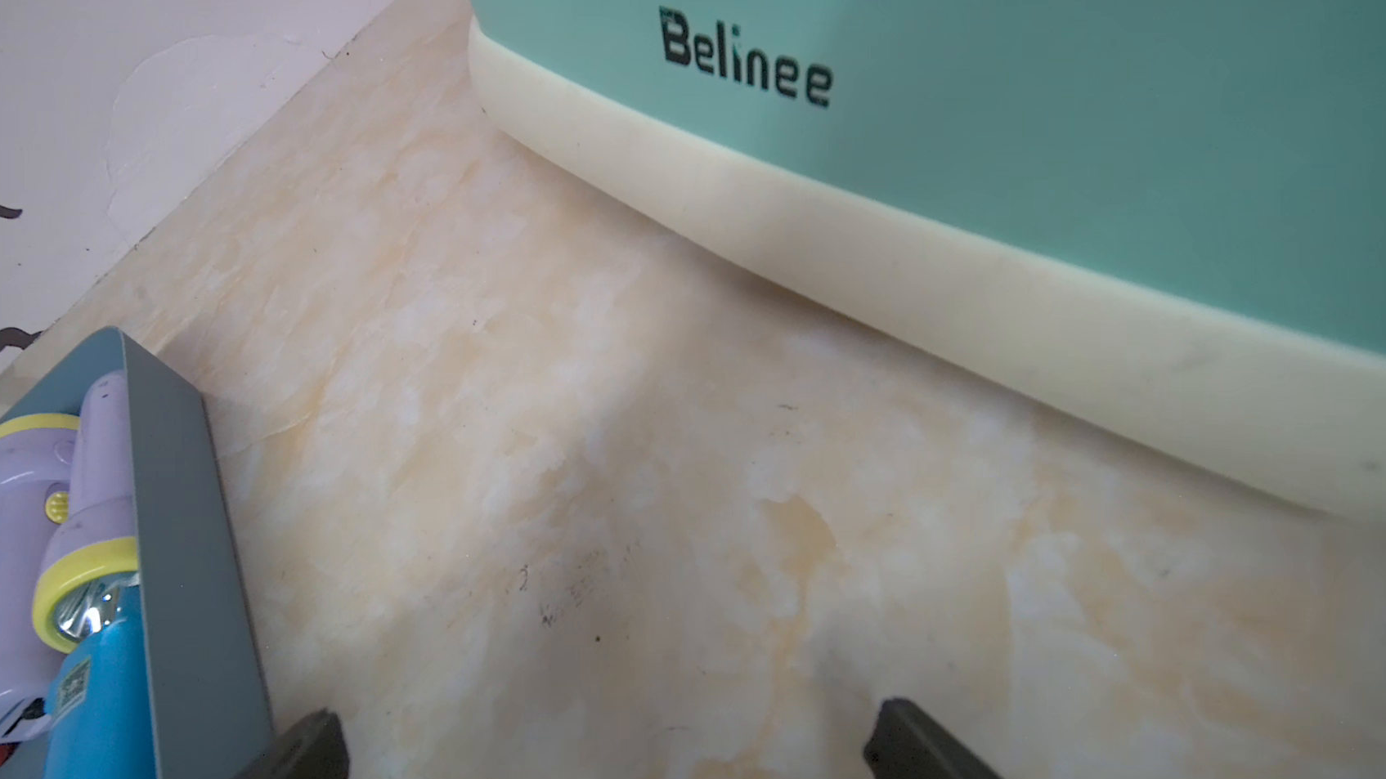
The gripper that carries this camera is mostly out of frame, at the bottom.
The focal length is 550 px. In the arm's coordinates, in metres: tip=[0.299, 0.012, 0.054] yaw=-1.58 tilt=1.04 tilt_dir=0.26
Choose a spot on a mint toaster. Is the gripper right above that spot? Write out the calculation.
Mint toaster: pixel (1036, 123)
Going straight down, the gripper lands at: (692, 750)
Error right in the picture ~ 0.082 m
Error up in the picture ~ 0.081 m
Picture right, in the arm's axes = (cos(yaw), sin(yaw)) = (cos(-1.58), sin(-1.58)) = (-0.009, -1.000)
Picture up, in the arm's axes = (-sin(yaw), cos(yaw)) = (1.000, -0.009)
Move = error right * picture right + error up * picture up = 0.082 * (-0.009, -1.000) + 0.081 * (1.000, -0.009) = (0.080, -0.083) m
Goal = tip + move = (0.299, 0.012) + (0.080, -0.083) = (0.379, -0.071) m
Distance to move = sqrt(0.080**2 + (-0.083)**2) = 0.115 m
Lined up (within 0.02 m)? 0.115 >= 0.02, so no
